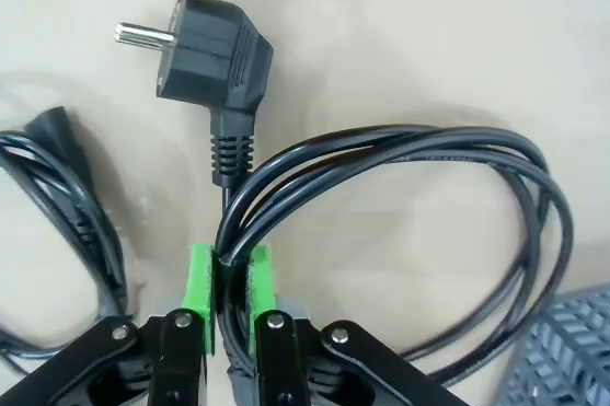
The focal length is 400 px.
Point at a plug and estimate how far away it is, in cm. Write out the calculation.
Position in the image: (216, 57)
Endpoints: (186, 102), (269, 45)
Span in the image = √((269 − 186)² + (102 − 45)²) = 101 px
Physical span ≈ 3.3 cm
Depth = focal length × physical span ÷ span in the image = 400 × 3.3 ÷ 101 = 13.1 cm
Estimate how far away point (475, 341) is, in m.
0.195
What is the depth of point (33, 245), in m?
0.171
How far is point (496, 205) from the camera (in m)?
0.174
